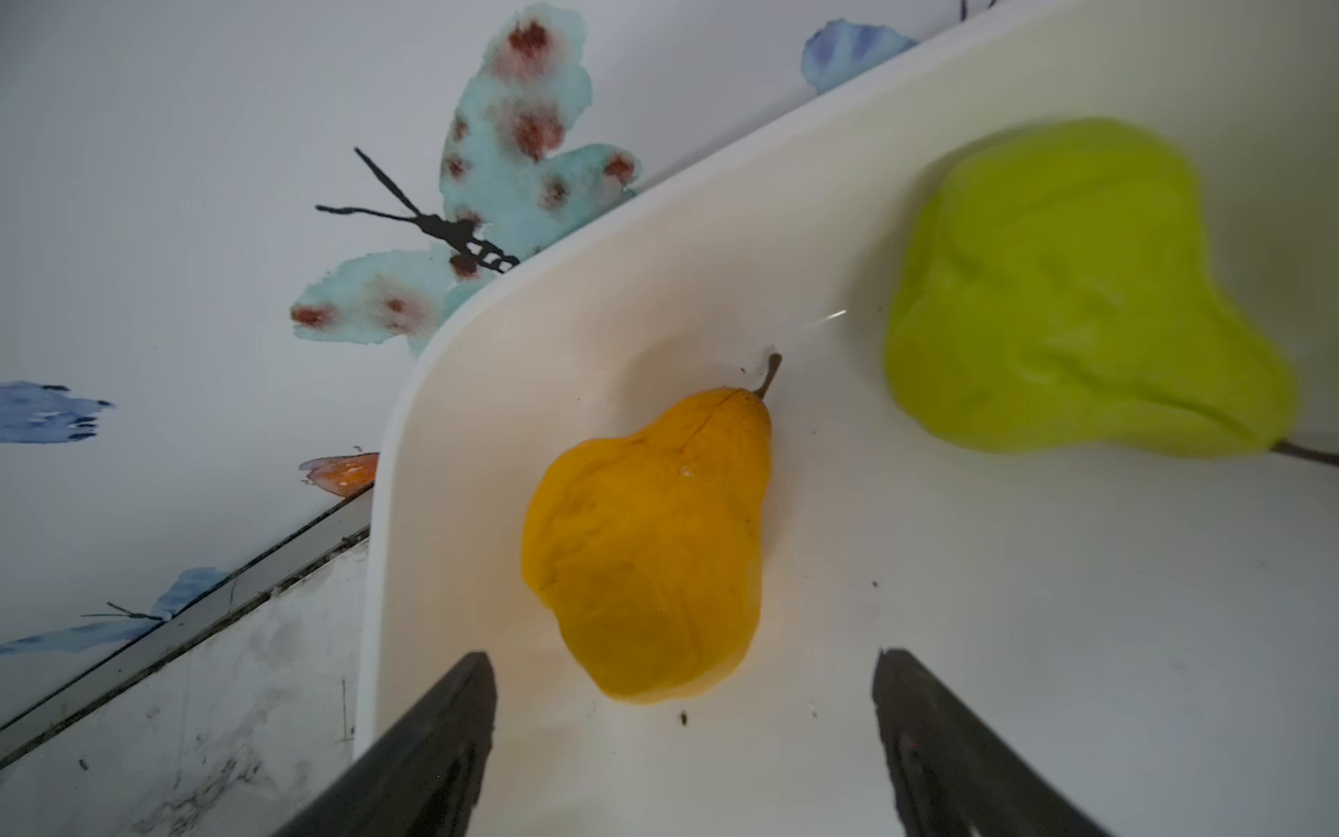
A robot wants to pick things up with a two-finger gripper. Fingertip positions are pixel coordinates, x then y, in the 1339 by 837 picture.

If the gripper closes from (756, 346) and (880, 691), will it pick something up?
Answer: No

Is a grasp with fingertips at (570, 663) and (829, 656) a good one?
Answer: Yes

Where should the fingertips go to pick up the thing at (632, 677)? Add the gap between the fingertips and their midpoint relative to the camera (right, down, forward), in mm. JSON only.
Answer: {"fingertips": [[630, 407], [711, 735]], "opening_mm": 89, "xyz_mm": [-2, 36, 136]}

